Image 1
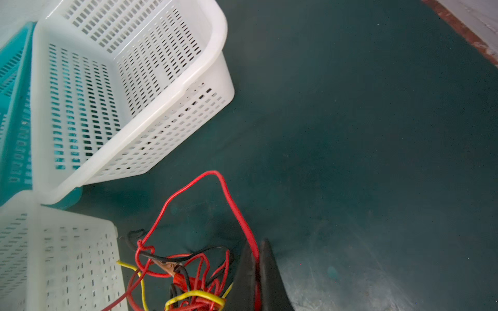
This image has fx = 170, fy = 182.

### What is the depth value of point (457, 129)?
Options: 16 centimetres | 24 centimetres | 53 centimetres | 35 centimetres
16 centimetres

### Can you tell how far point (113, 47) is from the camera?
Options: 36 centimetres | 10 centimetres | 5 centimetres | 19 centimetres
36 centimetres

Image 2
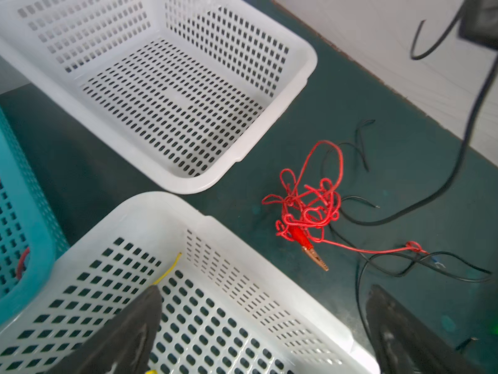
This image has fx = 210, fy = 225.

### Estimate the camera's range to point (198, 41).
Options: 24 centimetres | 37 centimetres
37 centimetres

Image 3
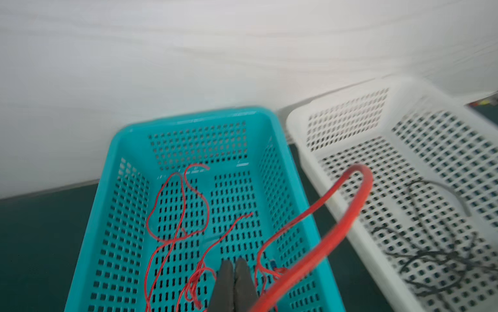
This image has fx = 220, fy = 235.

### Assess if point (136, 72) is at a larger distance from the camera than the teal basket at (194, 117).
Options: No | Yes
No

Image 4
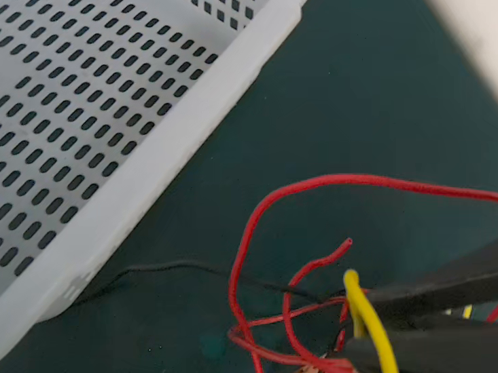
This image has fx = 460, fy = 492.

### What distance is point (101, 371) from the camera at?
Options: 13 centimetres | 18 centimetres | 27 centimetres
27 centimetres

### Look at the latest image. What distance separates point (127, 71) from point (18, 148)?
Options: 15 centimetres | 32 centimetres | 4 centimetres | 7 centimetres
7 centimetres

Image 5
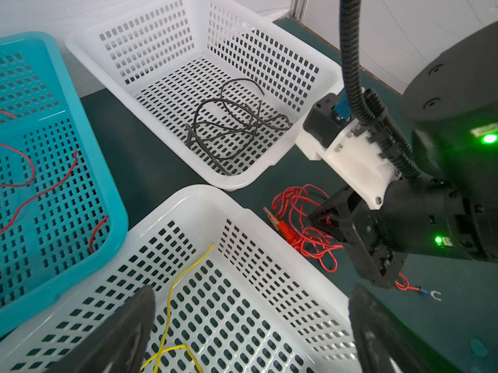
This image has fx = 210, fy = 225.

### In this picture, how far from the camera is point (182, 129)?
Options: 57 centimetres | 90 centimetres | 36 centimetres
36 centimetres

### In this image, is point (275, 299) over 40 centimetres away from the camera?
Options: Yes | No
No

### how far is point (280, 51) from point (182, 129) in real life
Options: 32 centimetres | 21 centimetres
21 centimetres

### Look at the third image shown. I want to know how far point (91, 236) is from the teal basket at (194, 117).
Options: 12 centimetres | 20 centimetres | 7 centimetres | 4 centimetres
20 centimetres

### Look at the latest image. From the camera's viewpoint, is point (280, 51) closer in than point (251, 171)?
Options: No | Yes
No

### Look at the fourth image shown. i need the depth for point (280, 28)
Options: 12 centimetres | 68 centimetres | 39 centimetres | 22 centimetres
22 centimetres

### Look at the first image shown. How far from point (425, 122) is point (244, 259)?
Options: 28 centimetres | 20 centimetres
20 centimetres

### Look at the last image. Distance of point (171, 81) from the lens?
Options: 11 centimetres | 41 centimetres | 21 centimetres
41 centimetres

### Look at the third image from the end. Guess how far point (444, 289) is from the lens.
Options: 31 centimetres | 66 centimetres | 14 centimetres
31 centimetres

